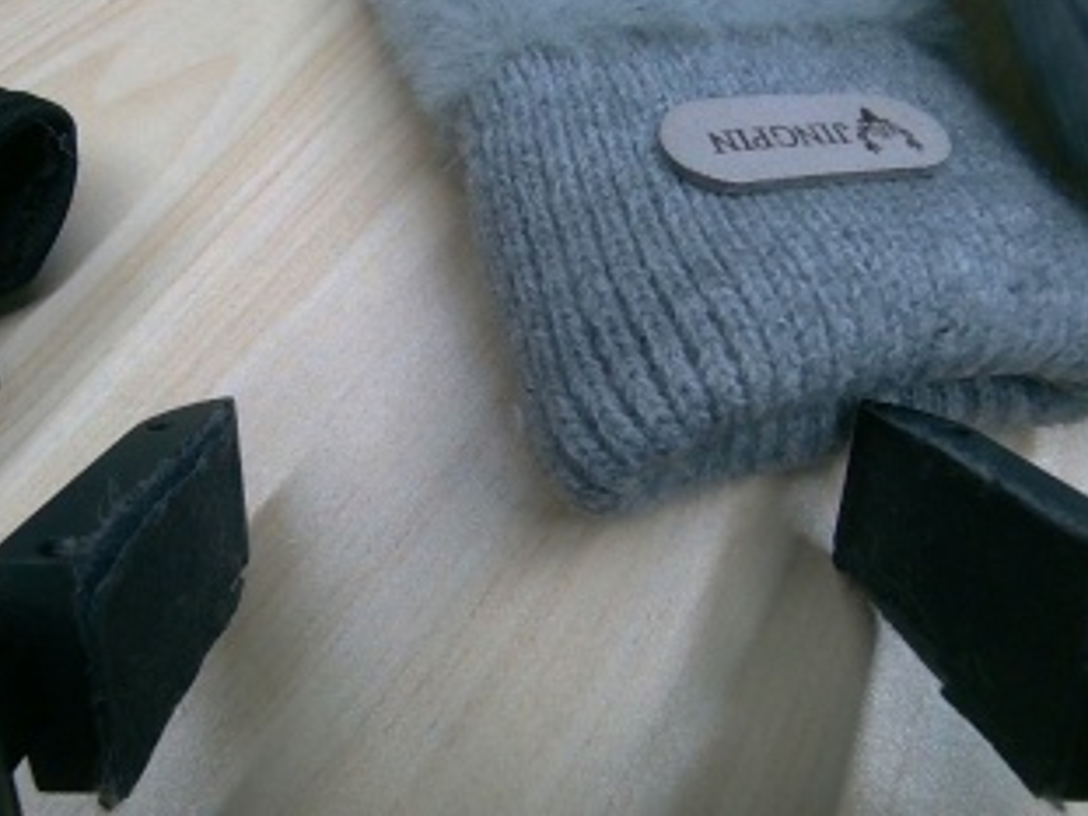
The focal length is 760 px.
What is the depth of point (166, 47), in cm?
15.2
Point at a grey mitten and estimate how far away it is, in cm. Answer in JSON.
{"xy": [718, 313], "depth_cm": 8.7}
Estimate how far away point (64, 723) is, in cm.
6.1
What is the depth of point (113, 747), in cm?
6.2
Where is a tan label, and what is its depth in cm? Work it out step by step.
Position in the image: (757, 141)
Edge pixels: (666, 149), (942, 131)
Apparent size = sqrt((942 - 666)**2 + (149 - 131)**2) = 277 px
Physical size ~ 3.8 cm
Depth = focal length * physical size / apparent size = 760 * 3.8 / 277 = 10.4 cm
